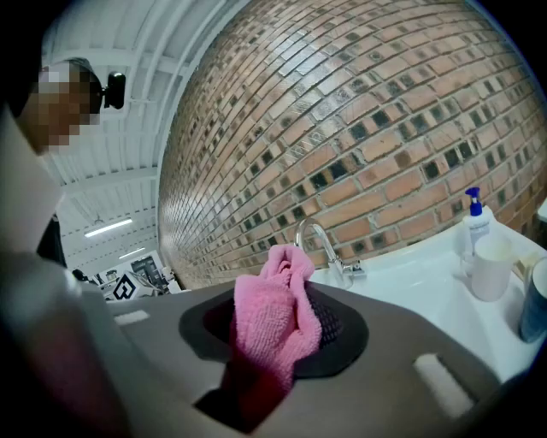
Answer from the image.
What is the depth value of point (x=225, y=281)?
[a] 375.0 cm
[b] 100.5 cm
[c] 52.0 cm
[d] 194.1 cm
[b] 100.5 cm

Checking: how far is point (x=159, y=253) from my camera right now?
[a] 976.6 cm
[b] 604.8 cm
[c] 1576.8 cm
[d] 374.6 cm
[d] 374.6 cm

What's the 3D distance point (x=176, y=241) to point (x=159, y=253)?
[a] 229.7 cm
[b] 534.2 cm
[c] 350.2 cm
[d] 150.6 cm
[c] 350.2 cm

